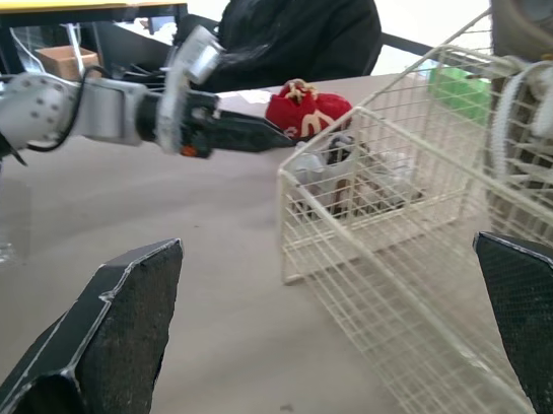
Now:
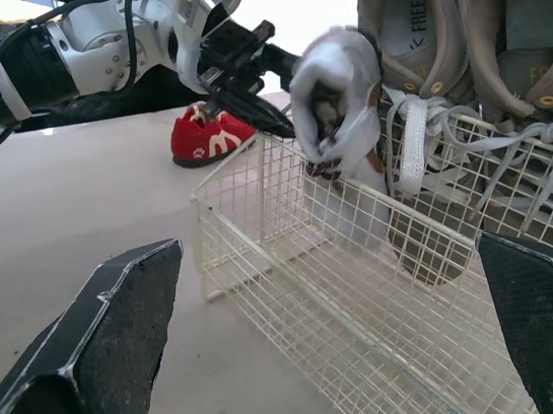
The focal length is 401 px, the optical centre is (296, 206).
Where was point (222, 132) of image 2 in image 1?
[317, 112]
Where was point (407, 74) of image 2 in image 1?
[548, 43]
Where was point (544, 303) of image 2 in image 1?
on the gripper
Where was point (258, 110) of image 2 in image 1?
moved
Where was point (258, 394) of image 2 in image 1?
[329, 392]
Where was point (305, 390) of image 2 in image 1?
[382, 398]
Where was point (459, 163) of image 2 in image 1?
out of view
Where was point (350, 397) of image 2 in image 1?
out of view
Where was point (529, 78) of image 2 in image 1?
out of view
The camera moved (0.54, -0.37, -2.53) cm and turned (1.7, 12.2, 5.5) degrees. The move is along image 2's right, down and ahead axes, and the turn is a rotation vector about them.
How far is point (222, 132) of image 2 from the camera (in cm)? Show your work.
In image 1: (317, 112)
Lens distortion: small
Corrected for the turn = (317, 112) rotated by (-1.7, -12.2, -5.5) degrees = (223, 126)
Parallax in y = 126 - 132 = -6 px, too small to triangulate
Depth by eye ≈ 53.4 cm
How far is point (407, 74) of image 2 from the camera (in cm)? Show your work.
In image 1: (548, 43)
Lens distortion: small
Corrected for the turn = (548, 43) rotated by (-1.7, -12.2, -5.5) degrees = (426, 54)
Parallax in y = 54 - 74 = -20 px
Pixels from centre = 54 - 206 = -152 px
Depth = (focal length * move down - pixels from centre * move ahead) / parallax = (401 * (-0.37) - (-152) * (-2.53)) / (-20) = (-148.37 - 384.56) / (-20) = -532.93 / (-20) = 26.6 cm
